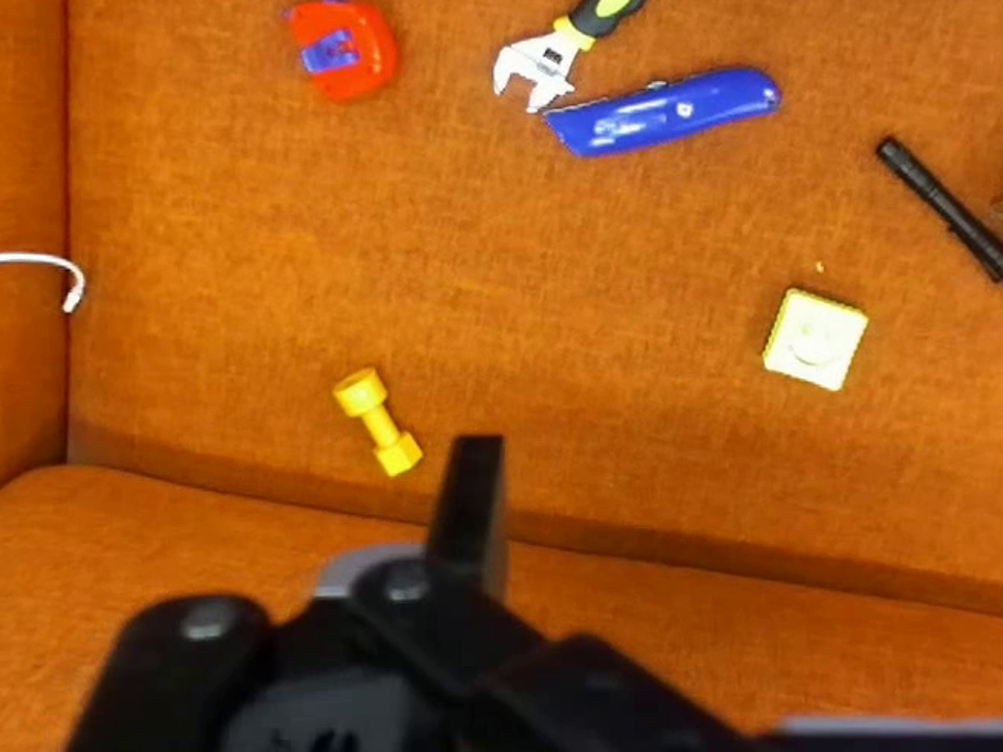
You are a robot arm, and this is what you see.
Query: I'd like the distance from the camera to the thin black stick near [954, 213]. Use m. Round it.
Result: 0.68 m
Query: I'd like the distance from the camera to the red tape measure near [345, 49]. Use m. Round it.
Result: 0.67 m
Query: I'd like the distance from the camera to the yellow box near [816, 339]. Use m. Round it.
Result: 0.71 m
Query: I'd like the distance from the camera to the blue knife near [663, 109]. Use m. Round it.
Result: 0.68 m
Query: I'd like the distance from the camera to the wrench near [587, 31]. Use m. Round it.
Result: 0.68 m
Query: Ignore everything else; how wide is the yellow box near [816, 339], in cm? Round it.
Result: 5 cm
